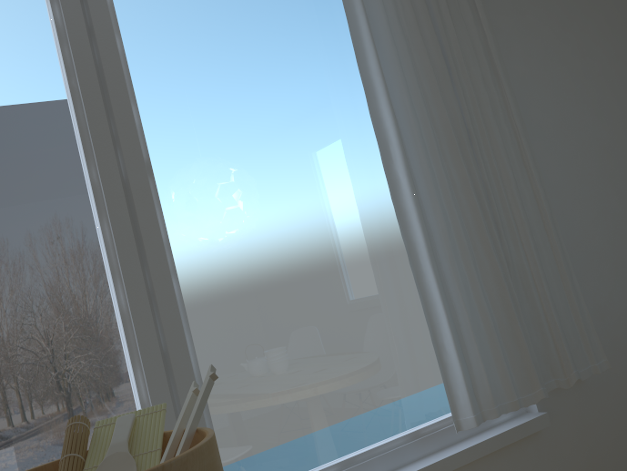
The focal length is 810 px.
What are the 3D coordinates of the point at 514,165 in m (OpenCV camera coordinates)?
(0.82, -0.28, 3.24)

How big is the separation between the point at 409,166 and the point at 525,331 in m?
0.75

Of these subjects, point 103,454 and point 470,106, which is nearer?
point 103,454

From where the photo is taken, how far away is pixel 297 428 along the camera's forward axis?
2.76 meters

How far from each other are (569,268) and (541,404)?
55cm

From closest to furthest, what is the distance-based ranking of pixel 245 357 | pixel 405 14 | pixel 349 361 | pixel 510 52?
pixel 245 357 < pixel 349 361 < pixel 405 14 < pixel 510 52

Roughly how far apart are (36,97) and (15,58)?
0.14 metres

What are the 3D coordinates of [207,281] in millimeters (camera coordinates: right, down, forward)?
(-353, 152, 2696)

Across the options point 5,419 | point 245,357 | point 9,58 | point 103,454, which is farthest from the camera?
point 245,357

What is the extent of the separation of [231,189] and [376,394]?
89 cm

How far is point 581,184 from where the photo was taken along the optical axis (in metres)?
3.50

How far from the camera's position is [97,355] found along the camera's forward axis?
249 centimetres

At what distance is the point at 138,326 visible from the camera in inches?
99.5

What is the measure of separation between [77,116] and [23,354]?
0.75 metres

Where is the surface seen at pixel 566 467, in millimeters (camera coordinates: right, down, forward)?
(976, 891, 3174)

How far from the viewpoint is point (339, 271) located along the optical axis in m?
2.95

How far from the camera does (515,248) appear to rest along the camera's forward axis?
3.15 metres

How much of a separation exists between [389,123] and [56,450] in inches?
61.9

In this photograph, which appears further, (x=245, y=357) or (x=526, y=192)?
(x=526, y=192)

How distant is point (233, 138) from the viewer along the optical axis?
283cm

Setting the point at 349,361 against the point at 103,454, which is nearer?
the point at 103,454

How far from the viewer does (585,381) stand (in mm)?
3303

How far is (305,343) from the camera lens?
9.29 ft
